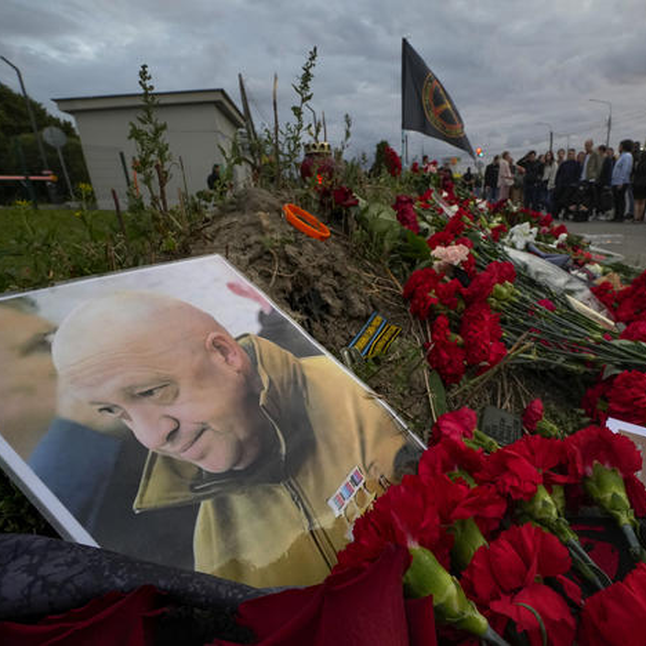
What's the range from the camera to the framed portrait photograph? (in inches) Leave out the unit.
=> 9.9
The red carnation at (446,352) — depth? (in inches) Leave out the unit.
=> 16.3
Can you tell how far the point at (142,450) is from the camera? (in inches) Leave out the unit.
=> 9.4
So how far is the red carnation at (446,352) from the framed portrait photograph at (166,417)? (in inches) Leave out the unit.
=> 9.7
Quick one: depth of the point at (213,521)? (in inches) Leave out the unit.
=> 9.2
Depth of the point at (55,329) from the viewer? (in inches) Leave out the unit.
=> 10.1
